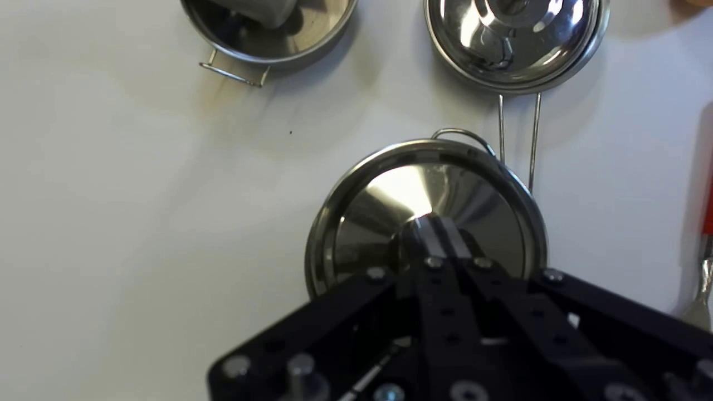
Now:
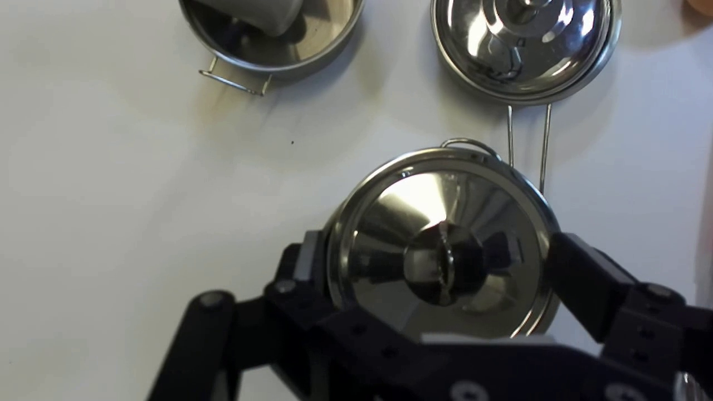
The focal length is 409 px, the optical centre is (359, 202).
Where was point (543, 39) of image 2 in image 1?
[534, 28]
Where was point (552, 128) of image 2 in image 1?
[542, 116]
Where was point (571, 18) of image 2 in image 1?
[560, 8]
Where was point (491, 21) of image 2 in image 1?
[483, 13]
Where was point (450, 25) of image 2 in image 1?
[443, 17]
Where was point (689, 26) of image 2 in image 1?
[677, 15]
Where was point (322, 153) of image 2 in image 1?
[319, 143]
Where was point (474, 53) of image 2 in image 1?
[467, 44]
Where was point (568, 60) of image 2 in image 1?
[558, 49]
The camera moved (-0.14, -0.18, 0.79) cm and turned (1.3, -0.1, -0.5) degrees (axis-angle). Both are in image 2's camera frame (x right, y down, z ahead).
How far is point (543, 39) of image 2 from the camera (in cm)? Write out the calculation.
Same point in image 1: (534, 28)
Lens distortion: small
Without the rotation = (534, 28) rotated by (-1.3, 0.1, 0.5) degrees = (535, 40)
Disparity in x = 535 - 543 = -8 px, too small to triangulate
Depth by eye ~ 20.7 cm
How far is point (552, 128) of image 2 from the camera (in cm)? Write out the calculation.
Same point in image 1: (542, 116)
Lens distortion: small
Without the rotation = (542, 116) rotated by (-1.3, 0.1, 0.5) degrees = (543, 127)
Disparity in x = 543 - 552 = -9 px, too small to triangulate
Depth by eye ~ 23.6 cm
